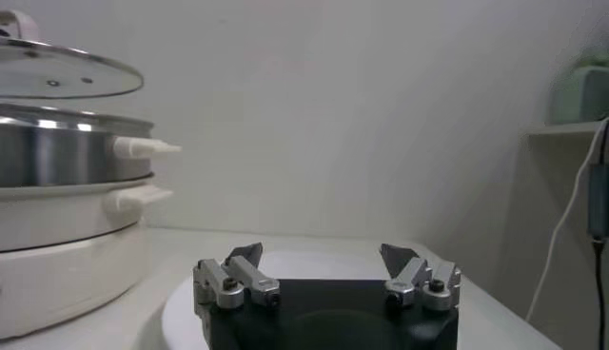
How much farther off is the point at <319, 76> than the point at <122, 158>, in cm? About 34.6 cm
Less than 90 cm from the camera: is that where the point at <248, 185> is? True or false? True
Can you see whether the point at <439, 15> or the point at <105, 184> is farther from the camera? The point at <439, 15>
